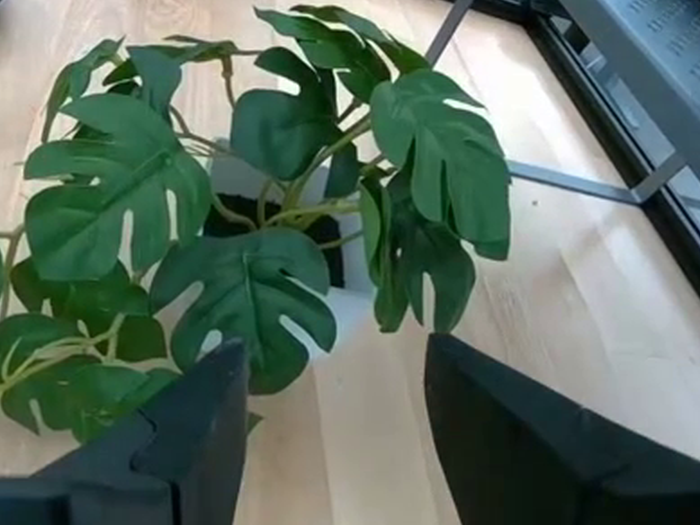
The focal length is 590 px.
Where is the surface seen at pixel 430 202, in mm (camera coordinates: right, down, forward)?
(20, -16, 156)

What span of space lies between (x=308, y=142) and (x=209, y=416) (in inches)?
4.91

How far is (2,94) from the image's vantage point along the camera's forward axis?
286 mm

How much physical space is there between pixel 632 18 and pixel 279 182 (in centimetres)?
15.7

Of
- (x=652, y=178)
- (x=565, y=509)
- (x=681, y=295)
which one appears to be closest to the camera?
(x=565, y=509)

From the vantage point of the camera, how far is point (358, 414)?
0.849ft

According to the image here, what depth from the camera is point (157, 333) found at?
0.177 meters

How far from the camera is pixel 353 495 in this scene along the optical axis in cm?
23.3

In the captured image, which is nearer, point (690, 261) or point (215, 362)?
point (215, 362)

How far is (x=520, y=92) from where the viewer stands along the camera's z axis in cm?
54.8

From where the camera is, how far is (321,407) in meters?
0.252

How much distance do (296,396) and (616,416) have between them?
0.591ft

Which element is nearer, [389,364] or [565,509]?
[565,509]

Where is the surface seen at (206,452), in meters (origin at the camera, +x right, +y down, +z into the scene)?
(-0.017, 0.023, 0.068)

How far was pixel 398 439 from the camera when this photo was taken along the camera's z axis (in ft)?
0.849

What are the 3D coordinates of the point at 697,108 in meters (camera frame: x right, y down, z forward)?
(0.108, -0.049, 0.198)

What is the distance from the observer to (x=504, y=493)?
3.12 inches

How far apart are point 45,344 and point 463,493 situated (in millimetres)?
132

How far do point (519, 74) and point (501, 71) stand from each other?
2.4cm

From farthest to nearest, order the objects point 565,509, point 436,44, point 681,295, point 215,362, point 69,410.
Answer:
point 681,295, point 436,44, point 69,410, point 215,362, point 565,509

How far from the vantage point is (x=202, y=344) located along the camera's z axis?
0.583ft
